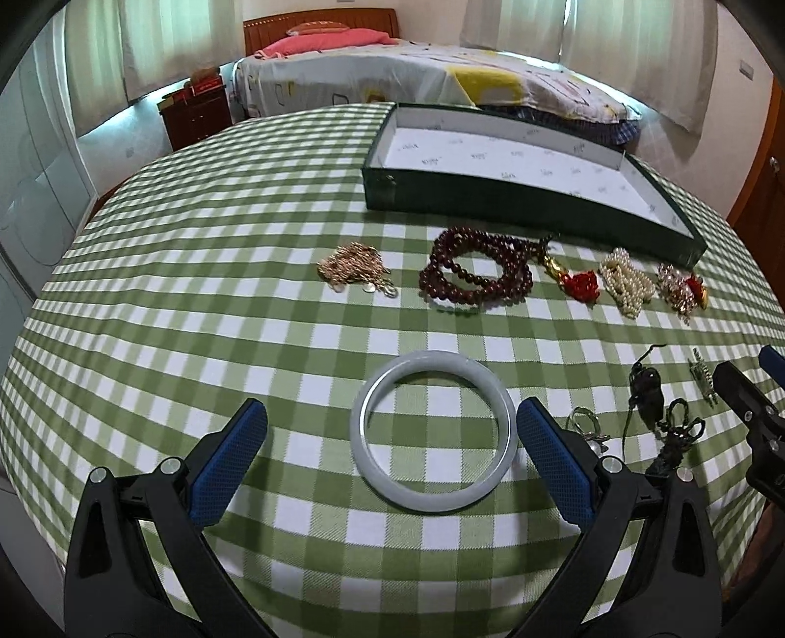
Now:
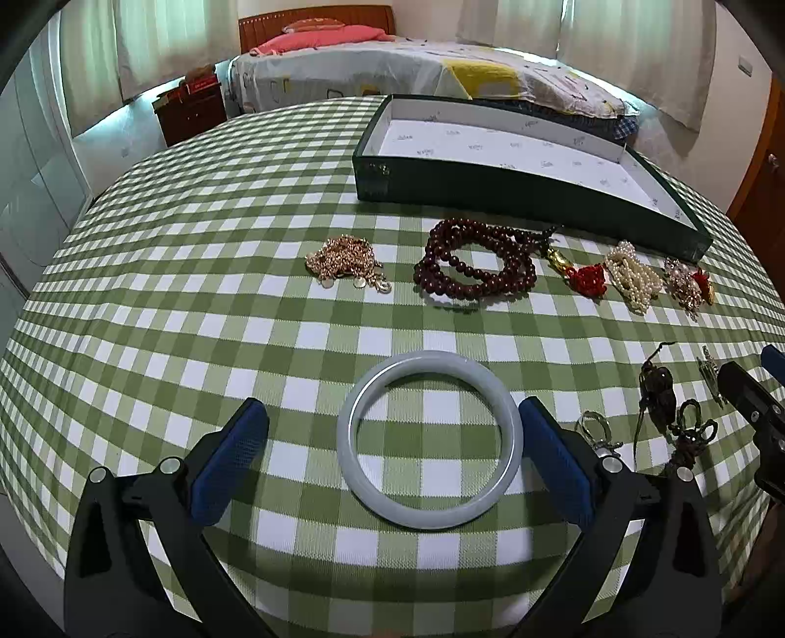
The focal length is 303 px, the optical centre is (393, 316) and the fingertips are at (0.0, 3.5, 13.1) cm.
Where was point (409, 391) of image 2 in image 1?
[414, 387]
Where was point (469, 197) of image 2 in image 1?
[471, 206]
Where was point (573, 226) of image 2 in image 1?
[570, 234]
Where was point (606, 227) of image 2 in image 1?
[601, 235]
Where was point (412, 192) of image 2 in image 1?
[417, 202]
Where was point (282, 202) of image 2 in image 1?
[293, 210]
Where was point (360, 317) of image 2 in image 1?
[369, 319]
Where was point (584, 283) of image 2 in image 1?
[578, 288]
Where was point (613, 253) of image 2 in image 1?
[607, 260]
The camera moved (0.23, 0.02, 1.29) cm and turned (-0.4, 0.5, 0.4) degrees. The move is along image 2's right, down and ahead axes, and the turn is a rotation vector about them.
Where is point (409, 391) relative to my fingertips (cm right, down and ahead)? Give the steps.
In image 1: (414, 387)
Lens distortion: small
Corrected for the turn = (414, 387) rotated by (0.4, -0.5, -0.4) degrees = (412, 385)
Disparity in y = 385 - 391 = -6 px, too small to triangulate
Depth by eye ~ 11.9 cm
Right of the camera = (x - centre x) * depth / focal length = (409 - 393) * 11.9 / 303 = 0.6 cm
Down from the camera = (y - centre y) * depth / focal length = (391 - 316) * 11.9 / 303 = 2.9 cm
Offset = (right, down, depth) - fingertips = (0.6, 2.9, 11.9) - (0.0, 3.5, 13.1) = (0.6, -0.6, -1.2) cm
If I closed now, would that point be between the fingertips? yes
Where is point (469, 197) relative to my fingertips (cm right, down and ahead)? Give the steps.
In image 1: (471, 206)
Lens distortion: small
Corrected for the turn = (471, 206) rotated by (0.4, -0.5, -0.4) degrees = (468, 203)
Disparity in y = 203 - 197 = 6 px, too small to triangulate
Depth by eye ~ 18.5 cm
Right of the camera ~ 5.0 cm
Down from the camera ~ -7.9 cm
Offset = (right, down, depth) - fingertips = (5.0, -7.9, 18.5) - (0.0, 3.5, 13.1) = (5.0, -11.4, 5.4) cm
If I closed now, would that point be between the fingertips? no
